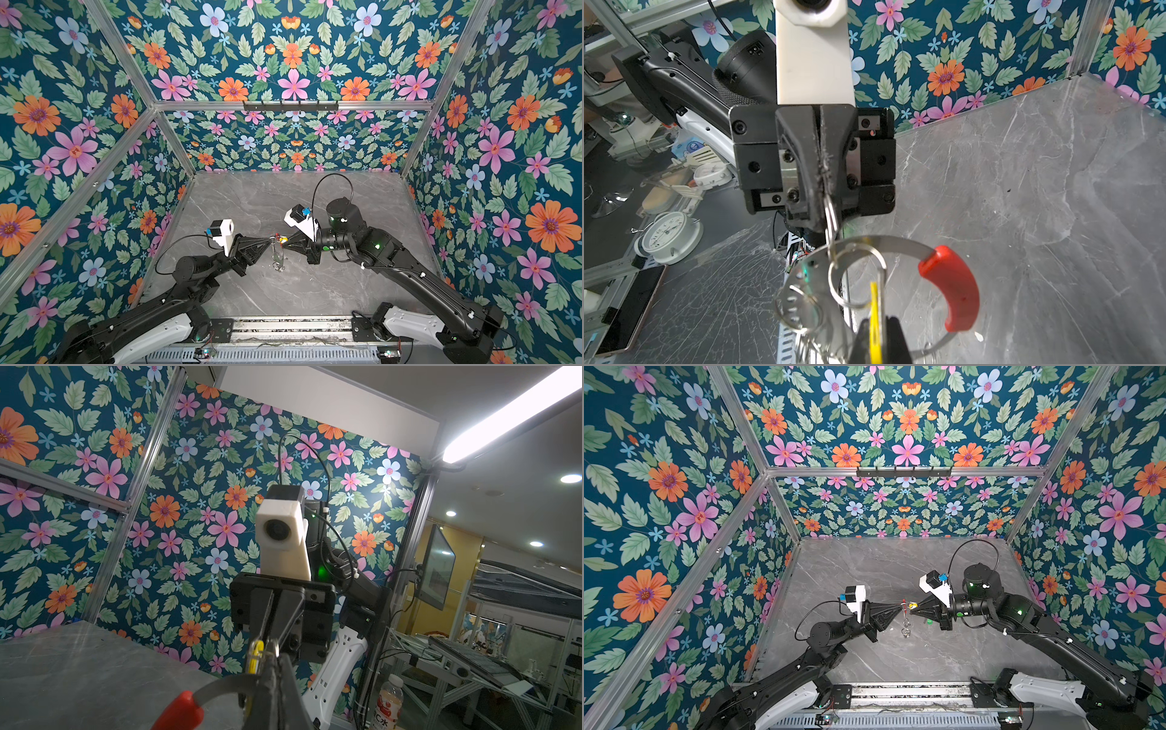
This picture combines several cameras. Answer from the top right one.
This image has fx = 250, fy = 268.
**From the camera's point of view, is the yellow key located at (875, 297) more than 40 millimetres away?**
Yes

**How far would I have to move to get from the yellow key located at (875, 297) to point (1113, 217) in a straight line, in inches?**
20.7 inches

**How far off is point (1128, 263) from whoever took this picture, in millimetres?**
372 millimetres

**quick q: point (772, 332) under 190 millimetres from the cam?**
No

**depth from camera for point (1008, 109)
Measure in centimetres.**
66.0 centimetres

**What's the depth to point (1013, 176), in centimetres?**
52.2 centimetres

